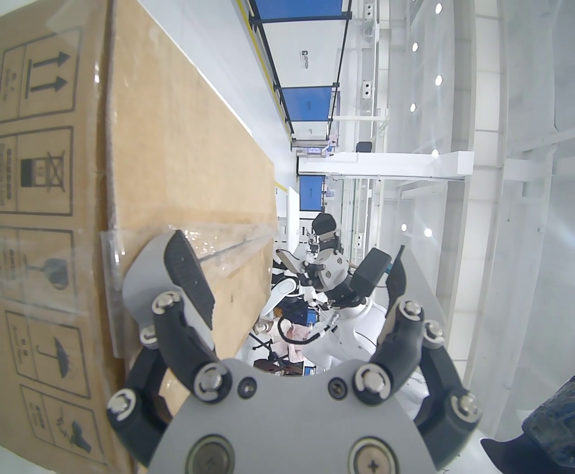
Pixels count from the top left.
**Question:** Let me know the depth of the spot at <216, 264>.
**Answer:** 166 mm.

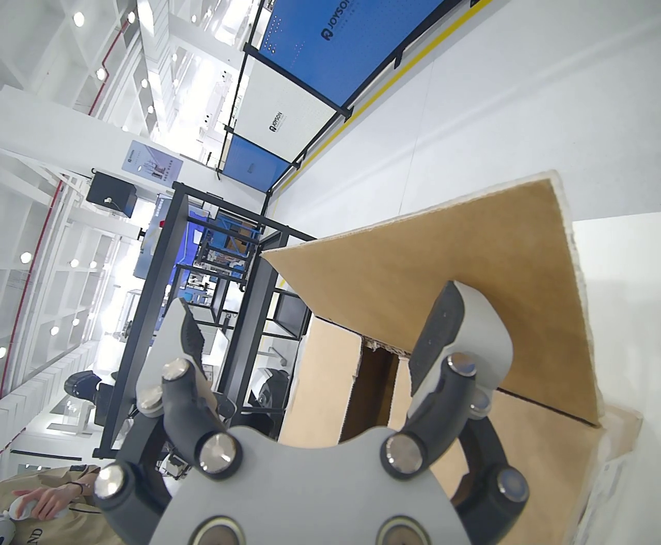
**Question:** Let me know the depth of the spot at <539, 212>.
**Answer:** 63 mm.

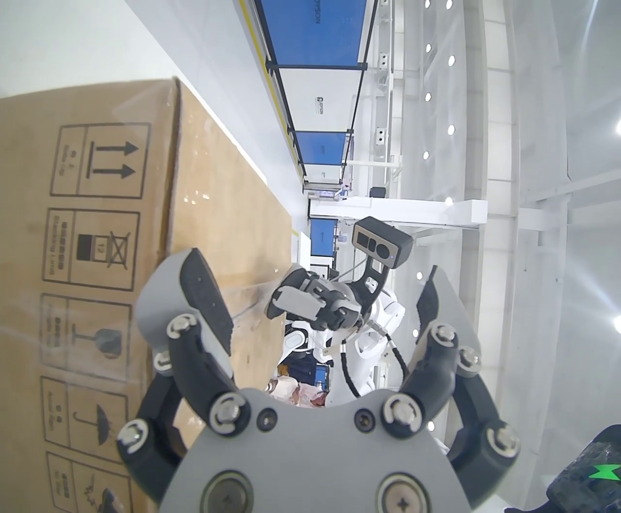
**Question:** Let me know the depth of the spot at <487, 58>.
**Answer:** 4123 mm.

